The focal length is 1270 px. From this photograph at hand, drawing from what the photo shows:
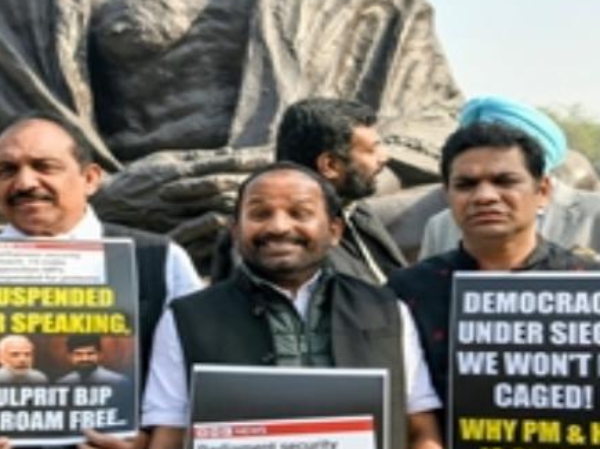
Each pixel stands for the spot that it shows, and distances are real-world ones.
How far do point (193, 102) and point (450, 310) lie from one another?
8.86 ft

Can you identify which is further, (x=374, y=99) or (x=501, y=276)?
(x=374, y=99)

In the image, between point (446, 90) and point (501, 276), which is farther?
point (446, 90)

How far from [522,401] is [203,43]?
2.98 metres

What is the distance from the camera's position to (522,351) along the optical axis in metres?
2.80

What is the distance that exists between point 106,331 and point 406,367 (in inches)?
26.5

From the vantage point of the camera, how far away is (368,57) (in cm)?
556

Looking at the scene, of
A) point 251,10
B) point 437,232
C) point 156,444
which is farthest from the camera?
point 251,10

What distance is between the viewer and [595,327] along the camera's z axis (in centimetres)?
281

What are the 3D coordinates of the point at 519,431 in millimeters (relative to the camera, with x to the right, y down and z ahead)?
(478, 451, 2778)

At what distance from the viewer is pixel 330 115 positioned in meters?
3.65

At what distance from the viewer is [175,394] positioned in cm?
274

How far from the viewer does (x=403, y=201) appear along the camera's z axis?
4813 millimetres

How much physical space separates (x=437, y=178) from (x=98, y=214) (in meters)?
1.35

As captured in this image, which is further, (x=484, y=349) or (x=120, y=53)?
(x=120, y=53)

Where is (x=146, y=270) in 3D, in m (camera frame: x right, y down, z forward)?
(-0.37, 0.11, 3.04)

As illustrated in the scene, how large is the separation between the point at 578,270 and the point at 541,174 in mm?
240

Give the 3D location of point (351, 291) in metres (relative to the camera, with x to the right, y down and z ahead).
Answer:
(0.11, 0.15, 2.80)

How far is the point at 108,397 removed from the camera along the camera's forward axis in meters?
2.82

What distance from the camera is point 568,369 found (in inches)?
110

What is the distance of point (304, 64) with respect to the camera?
521 cm

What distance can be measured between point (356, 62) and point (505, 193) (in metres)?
2.76

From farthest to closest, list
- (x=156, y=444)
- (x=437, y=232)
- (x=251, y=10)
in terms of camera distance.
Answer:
(x=251, y=10), (x=437, y=232), (x=156, y=444)
